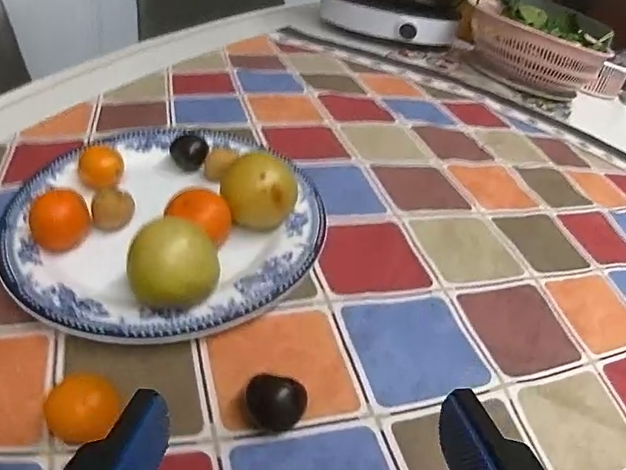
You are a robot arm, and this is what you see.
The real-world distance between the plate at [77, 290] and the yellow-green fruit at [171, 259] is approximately 6.8 centimetres.
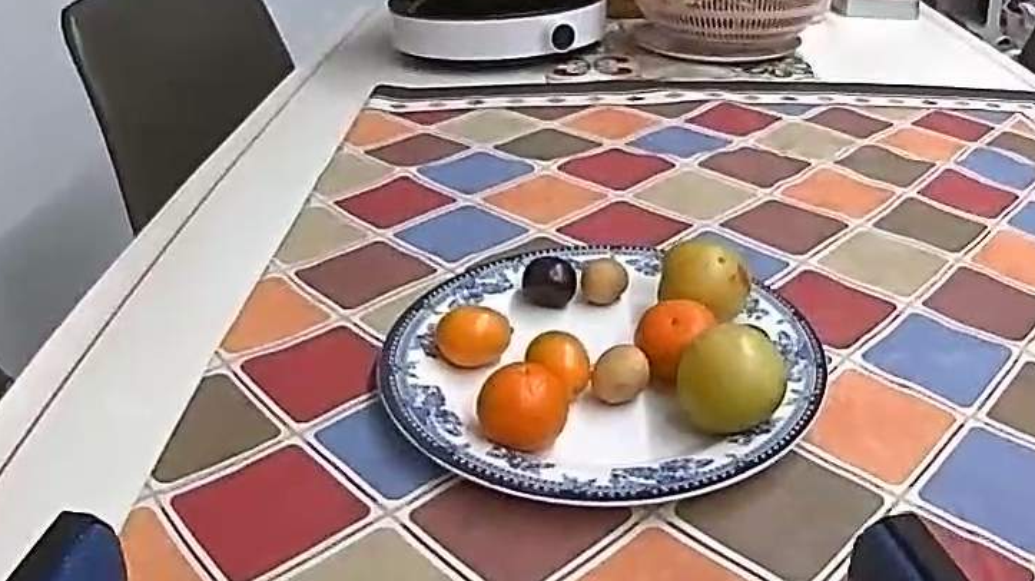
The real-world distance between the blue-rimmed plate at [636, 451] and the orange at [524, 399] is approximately 5.6 centimetres.
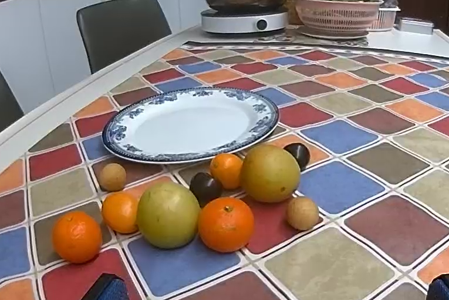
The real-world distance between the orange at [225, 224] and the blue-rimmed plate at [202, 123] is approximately 22.8 centimetres.
